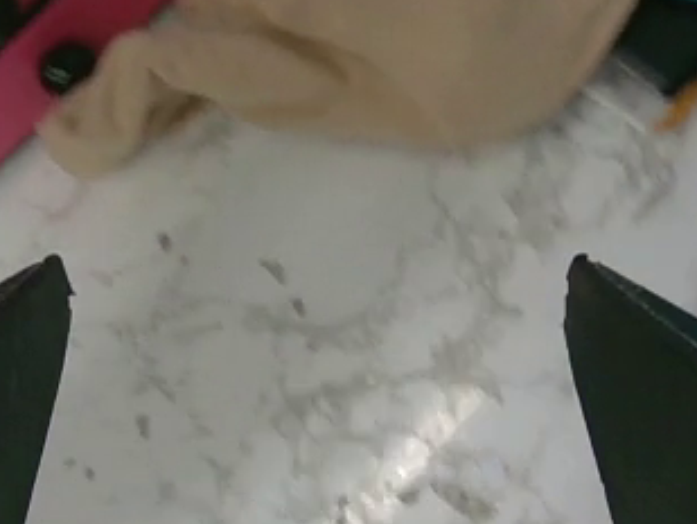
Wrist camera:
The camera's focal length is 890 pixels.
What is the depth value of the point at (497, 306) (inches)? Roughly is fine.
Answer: Approximately 14 inches.
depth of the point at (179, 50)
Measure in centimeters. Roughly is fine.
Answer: Approximately 37 centimeters.
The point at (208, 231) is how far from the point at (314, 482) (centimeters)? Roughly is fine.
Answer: Approximately 12 centimeters.
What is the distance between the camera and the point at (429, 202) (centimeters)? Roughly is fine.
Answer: Approximately 38 centimeters.
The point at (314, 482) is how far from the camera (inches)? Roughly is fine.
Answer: Approximately 15 inches.
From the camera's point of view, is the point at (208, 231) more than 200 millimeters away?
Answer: Yes.
